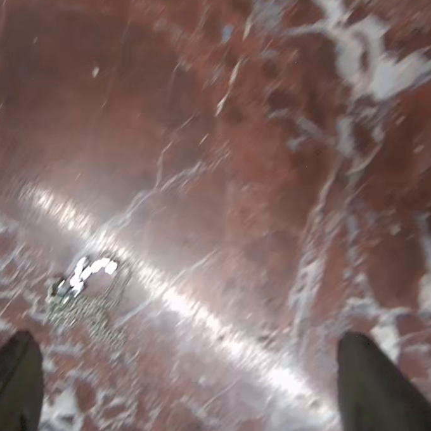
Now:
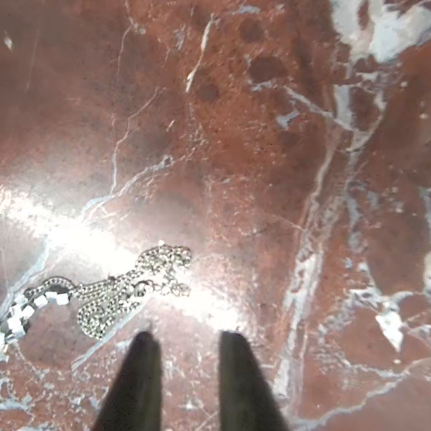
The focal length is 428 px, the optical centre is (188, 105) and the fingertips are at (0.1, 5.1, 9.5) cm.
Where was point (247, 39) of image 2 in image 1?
[267, 76]
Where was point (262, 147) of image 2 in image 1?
[275, 163]
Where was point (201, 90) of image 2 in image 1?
[229, 114]
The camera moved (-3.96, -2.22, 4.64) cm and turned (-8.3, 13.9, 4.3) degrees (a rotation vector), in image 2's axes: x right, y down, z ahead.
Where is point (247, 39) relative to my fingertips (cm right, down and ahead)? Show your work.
In image 1: (267, 76)
Lens distortion: small
With the camera's turn undone = (267, 76) rotated by (8.3, -13.9, -4.3) degrees = (158, 11)
Disparity in x = 158 - 247 = -89 px
Pixels from centre = 158 - 188 = -30 px
Depth = (focal length · move right - pixels from centre · move ahead) / disparity = (428 · (-3.96) - (-30) · 4.64) / (-89) = (-1694.88 - (-139.2)) / (-89) = -1555.68 / (-89) = 17.5 cm
Right of the camera ≈ 2.4 cm
Down from the camera ≈ -2.5 cm
Offset = (right, down, depth) - fingertips = (2.4, -2.5, 17.5) - (0.1, 5.1, 9.5) = (2.3, -7.6, 8.0) cm
Would the fingertips close on that exact spot? no
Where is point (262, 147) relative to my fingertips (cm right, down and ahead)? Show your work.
In image 1: (275, 163)
Lens distortion: small
With the camera's turn undone = (275, 163) rotated by (8.3, -13.9, -4.3) degrees = (171, 97)
Disparity in x = 171 - 262 = -91 px
Pixels from centre = 171 - 188 = -17 px
Depth = (focal length · move right - pixels from centre · move ahead) / disparity = (428 · (-3.96) - (-17) · 4.64) / (-91) = (-1694.88 - (-78.88)) / (-91) = -1616 / (-91) = 17.8 cm
Right of the camera = (x - centre x) · depth / focal length = (262 - 188) · 17.8 / 428 = 3.1 cm
Down from the camera = (y - centre y) · depth / focal length = (147 - 105) · 17.8 / 428 = 1.7 cm
Offset = (right, down, depth) - fingertips = (3.1, 1.7, 17.8) - (0.1, 5.1, 9.5) = (3.0, -3.4, 8.3) cm
Would the fingertips close on that exact spot? no
